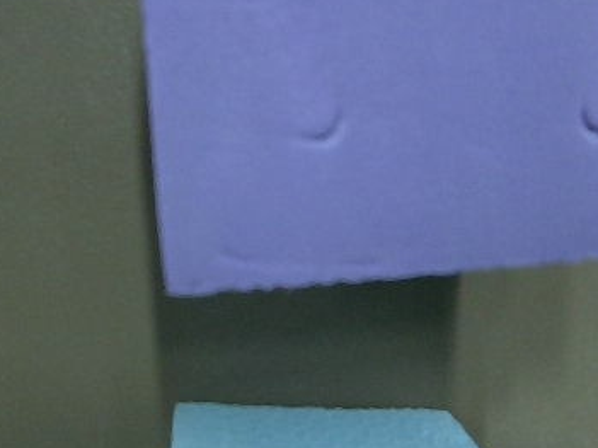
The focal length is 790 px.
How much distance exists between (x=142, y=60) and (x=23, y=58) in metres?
0.028

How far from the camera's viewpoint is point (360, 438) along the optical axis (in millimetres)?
174

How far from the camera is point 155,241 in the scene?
0.188 metres

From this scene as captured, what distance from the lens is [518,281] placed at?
0.198m

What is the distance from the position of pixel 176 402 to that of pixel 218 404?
11 mm

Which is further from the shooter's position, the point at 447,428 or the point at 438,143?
the point at 447,428

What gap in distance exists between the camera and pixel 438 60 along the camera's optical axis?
4.95 inches

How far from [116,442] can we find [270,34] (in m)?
0.118

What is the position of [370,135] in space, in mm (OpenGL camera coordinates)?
(12, 14, -127)

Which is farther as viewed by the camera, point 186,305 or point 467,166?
point 186,305

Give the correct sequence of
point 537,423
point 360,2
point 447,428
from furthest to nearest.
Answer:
point 537,423 > point 447,428 > point 360,2

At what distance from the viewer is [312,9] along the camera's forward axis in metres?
0.123

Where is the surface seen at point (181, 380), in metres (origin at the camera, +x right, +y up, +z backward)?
(-0.029, -0.038, -0.194)

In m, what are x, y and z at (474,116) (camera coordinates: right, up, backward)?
(0.028, 0.017, -0.128)

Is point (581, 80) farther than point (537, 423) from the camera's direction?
No

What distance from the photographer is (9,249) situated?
7.29 inches

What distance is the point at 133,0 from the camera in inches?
7.03

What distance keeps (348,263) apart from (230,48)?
4.0 centimetres

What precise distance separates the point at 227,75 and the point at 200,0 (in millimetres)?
13

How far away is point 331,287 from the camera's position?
194 mm

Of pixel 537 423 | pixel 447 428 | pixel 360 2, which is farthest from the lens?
pixel 537 423

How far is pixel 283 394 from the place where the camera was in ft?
0.648

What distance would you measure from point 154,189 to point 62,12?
47 millimetres
